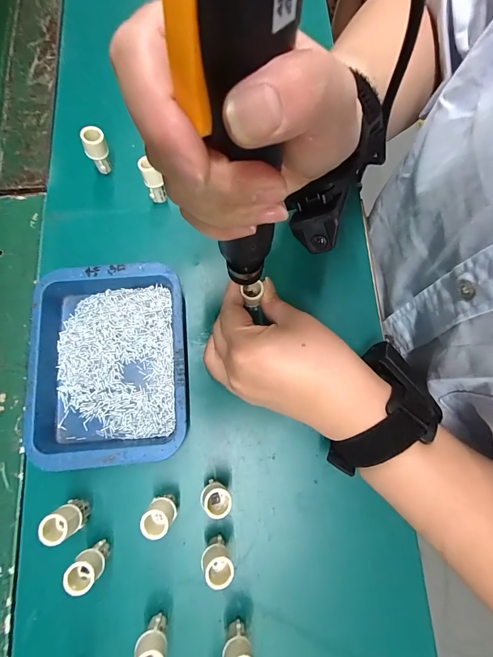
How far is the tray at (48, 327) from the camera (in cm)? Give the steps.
Edges: (106, 265), (106, 467)
Real size ~ 16.5 cm
Apparent size = 467 - 265 = 202 px
Focal length ~ 330 px
Depth = focal length * real size / apparent size = 330 * 16.5 / 202 = 27.0 cm
